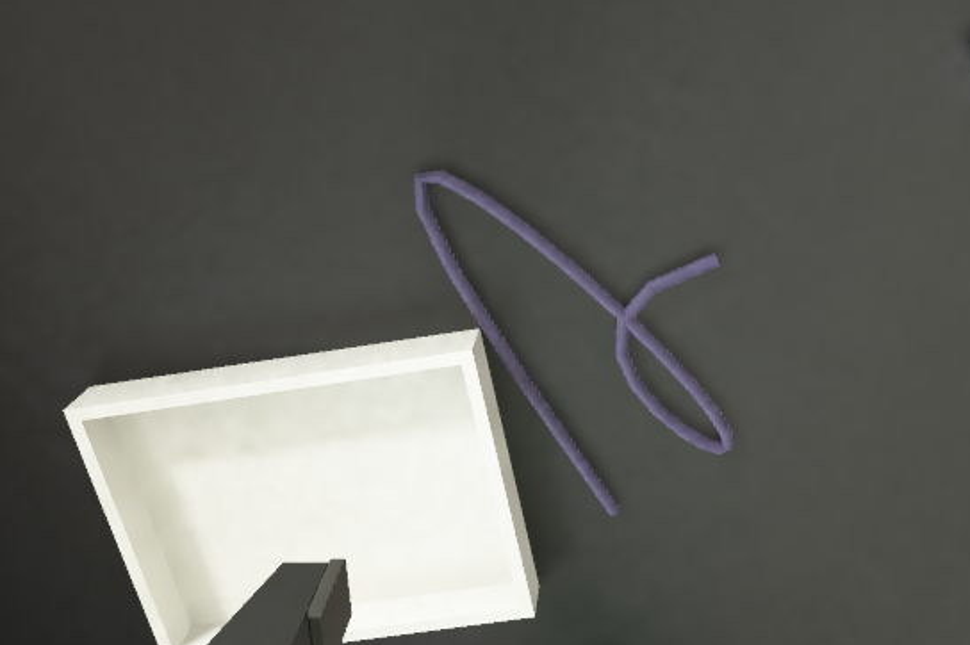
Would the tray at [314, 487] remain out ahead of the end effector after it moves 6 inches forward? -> yes
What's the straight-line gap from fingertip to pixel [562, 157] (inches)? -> roughly 12 inches
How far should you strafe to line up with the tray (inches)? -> 6 inches to the left
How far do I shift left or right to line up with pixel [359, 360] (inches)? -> 5 inches to the left
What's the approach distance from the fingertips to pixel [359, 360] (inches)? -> roughly 11 inches
